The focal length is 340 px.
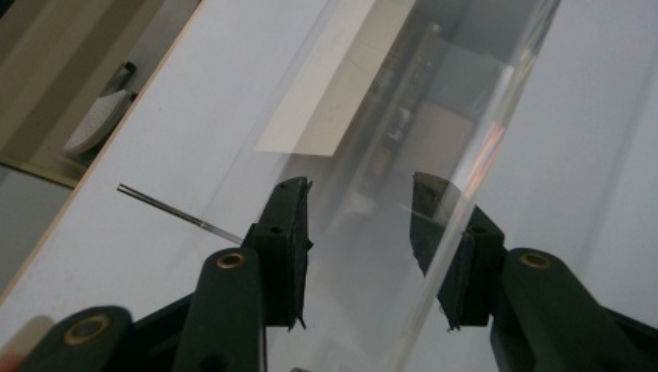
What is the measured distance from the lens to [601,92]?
177 millimetres

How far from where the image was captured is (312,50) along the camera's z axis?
0.987ft

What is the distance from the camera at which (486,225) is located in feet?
0.26

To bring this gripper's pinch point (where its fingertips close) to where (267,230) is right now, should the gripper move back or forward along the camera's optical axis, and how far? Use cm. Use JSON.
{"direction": "back", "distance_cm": 3.5}

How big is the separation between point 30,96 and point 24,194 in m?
0.32

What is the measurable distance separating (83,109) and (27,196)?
34.5cm

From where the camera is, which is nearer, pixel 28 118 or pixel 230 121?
pixel 230 121

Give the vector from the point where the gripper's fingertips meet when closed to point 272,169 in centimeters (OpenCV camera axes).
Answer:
(-5.4, -2.0, 15.2)

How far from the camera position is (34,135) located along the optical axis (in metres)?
1.11

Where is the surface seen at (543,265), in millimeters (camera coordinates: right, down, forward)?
(43, 16, 68)

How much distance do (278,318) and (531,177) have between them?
0.516ft

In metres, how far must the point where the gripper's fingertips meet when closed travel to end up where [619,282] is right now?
0.12

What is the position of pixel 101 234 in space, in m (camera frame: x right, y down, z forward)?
(-0.232, 0.050, 0.341)

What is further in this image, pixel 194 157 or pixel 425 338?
pixel 194 157

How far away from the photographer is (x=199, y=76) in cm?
37.4

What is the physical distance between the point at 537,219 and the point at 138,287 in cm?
29.9

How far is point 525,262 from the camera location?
6.9 centimetres

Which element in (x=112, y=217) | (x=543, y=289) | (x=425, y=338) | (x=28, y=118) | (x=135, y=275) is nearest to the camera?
(x=543, y=289)

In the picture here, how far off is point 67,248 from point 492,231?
0.43 m

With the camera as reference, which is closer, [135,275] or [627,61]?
[627,61]

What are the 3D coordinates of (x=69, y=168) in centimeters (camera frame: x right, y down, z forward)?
(-109.5, -7.6, 140.5)

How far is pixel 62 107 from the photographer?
3.781 ft

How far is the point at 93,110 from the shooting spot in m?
1.63

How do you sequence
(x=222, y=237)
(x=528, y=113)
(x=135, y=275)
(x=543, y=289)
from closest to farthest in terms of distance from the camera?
(x=543, y=289)
(x=528, y=113)
(x=222, y=237)
(x=135, y=275)

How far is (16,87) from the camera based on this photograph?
1.04m

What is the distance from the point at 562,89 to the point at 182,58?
396 millimetres

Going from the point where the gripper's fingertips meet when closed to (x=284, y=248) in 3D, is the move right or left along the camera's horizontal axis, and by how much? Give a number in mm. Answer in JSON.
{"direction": "left", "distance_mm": 20}
